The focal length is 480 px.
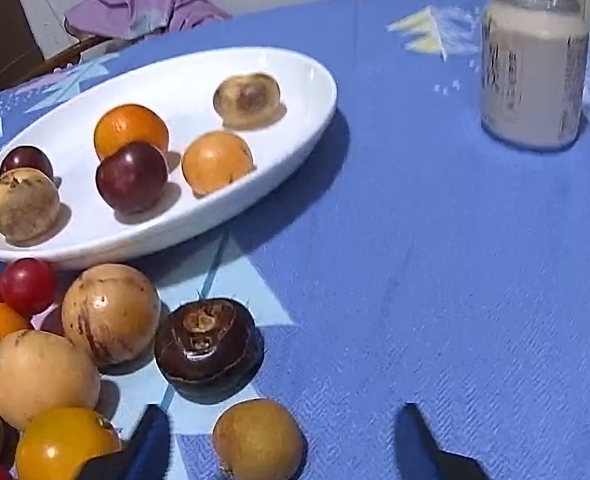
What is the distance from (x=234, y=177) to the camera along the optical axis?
9.74 inches

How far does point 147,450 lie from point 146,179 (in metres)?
0.18

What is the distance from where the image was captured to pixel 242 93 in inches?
11.81

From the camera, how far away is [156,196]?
250 mm

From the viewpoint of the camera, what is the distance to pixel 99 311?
0.18 m

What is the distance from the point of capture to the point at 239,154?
24.8 centimetres

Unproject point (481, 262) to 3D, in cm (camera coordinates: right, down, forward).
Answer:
(8.2, 0.9, 20.2)

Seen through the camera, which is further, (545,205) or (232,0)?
(232,0)

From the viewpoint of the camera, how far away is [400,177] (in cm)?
26.0

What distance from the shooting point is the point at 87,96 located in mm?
379

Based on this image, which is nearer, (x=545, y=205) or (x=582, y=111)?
(x=545, y=205)

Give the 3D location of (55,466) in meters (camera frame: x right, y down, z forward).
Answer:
(-0.075, 0.068, 0.124)

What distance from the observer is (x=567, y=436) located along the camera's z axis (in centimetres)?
13.3

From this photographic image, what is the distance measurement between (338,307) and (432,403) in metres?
0.06

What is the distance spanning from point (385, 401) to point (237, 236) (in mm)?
119

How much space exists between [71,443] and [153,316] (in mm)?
70

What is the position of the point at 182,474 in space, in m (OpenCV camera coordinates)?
(-0.039, 0.080, 0.150)

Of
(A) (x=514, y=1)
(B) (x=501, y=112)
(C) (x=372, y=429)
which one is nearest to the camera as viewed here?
(C) (x=372, y=429)

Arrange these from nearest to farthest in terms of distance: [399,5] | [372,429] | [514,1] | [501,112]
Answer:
[372,429]
[514,1]
[501,112]
[399,5]

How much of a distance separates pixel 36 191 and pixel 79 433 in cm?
16.6

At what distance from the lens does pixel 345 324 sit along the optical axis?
0.621 feet

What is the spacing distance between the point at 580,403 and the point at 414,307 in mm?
77

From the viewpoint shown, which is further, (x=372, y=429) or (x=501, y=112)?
(x=501, y=112)
